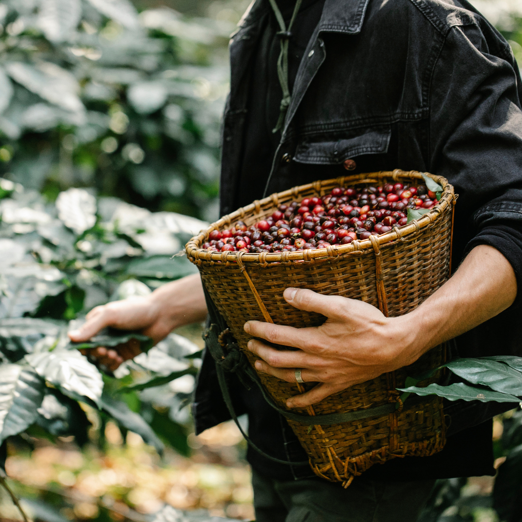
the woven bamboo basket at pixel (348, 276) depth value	80.3 centimetres
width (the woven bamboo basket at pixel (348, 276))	33.0 centimetres
